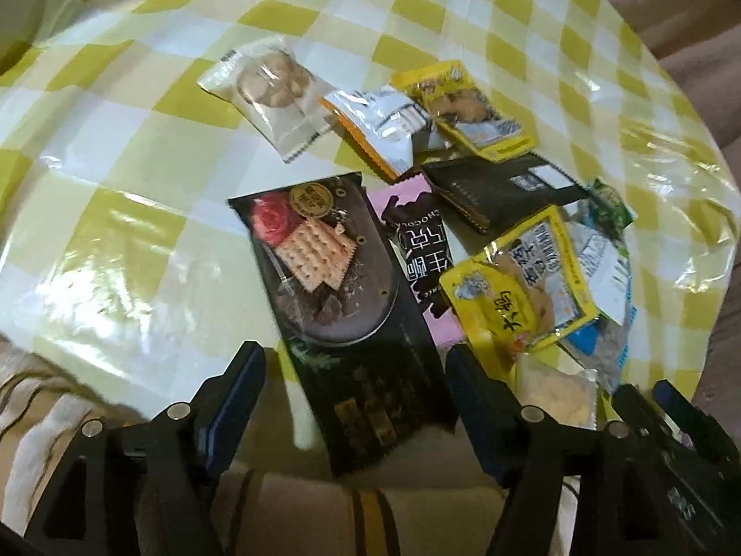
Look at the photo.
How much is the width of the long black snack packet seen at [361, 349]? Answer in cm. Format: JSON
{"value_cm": 5.7}
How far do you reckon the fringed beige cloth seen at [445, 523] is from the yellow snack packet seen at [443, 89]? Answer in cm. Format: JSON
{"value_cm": 22.1}
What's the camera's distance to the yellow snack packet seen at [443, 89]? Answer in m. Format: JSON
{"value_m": 0.175}
